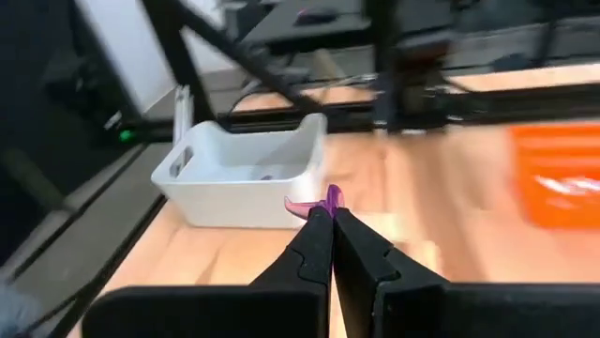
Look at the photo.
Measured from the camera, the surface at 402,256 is 7 centimetres away.
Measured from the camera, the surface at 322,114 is 50 centimetres away.
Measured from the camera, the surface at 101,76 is 59 centimetres away.
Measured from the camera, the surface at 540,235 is 29 centimetres away.
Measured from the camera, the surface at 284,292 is 3 centimetres away.
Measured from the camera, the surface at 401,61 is 41 centimetres away.
